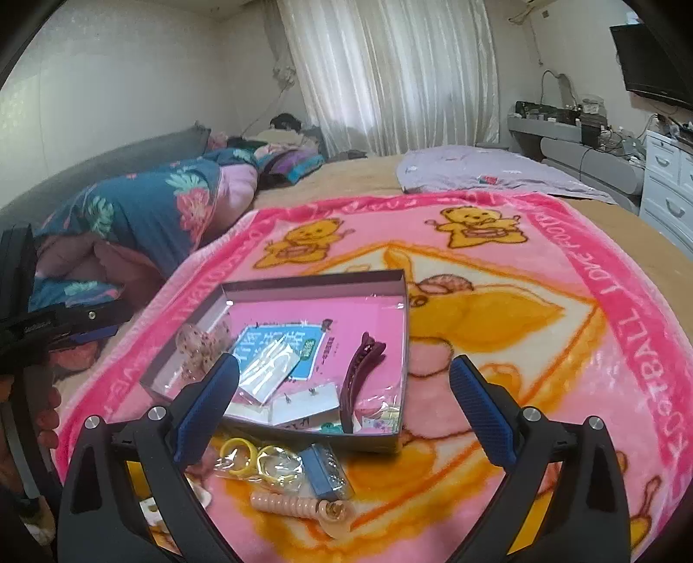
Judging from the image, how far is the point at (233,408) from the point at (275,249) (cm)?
Looks like 39.0 centimetres.
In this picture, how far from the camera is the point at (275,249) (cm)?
Roughly 56.9 centimetres from the viewpoint.
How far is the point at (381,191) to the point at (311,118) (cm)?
Close to 209.6 centimetres.
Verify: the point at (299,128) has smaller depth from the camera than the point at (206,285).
No.
